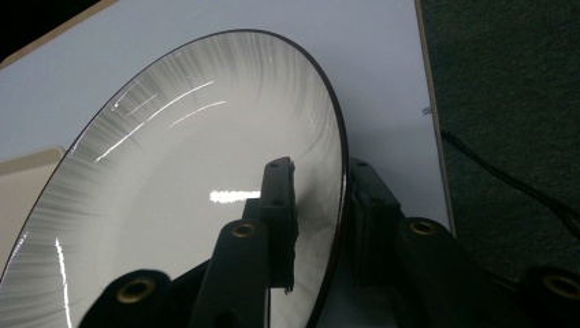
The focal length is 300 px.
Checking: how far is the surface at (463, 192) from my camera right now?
From the viewpoint of this photo, the surface at (463, 192) is 0.737 m away.
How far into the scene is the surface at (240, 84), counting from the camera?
In this image, the depth of the surface at (240, 84) is roughly 0.153 m.
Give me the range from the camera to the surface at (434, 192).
Measured from the camera, the surface at (434, 192) is 0.104 m away.
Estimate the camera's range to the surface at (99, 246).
Measured from the camera, the surface at (99, 246) is 0.164 m away.
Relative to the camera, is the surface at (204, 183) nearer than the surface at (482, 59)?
Yes.
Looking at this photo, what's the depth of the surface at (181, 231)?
Measured from the camera, the surface at (181, 231) is 0.147 m away.
